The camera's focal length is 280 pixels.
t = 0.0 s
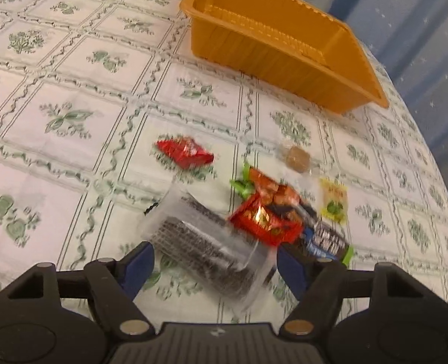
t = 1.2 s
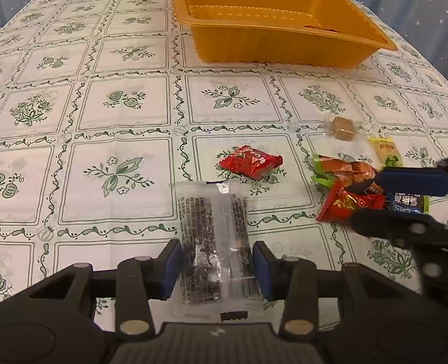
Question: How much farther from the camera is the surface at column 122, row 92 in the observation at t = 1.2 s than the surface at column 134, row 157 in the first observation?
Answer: 51 mm.

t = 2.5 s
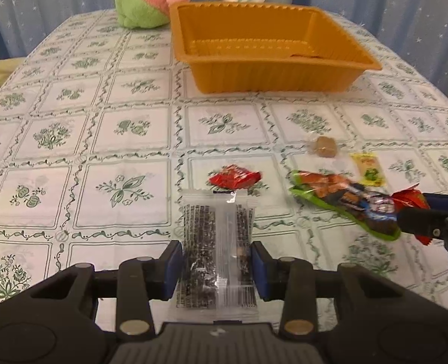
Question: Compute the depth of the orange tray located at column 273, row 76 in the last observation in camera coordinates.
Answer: 319 mm.

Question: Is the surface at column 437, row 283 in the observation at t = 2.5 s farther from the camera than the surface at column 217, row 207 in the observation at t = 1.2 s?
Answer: Yes.

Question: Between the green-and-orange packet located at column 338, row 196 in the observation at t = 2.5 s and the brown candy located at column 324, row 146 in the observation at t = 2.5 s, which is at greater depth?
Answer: The brown candy.

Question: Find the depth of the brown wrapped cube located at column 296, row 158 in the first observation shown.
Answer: 252 mm.

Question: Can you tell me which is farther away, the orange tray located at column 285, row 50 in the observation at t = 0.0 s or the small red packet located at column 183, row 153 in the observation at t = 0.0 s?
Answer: The orange tray.

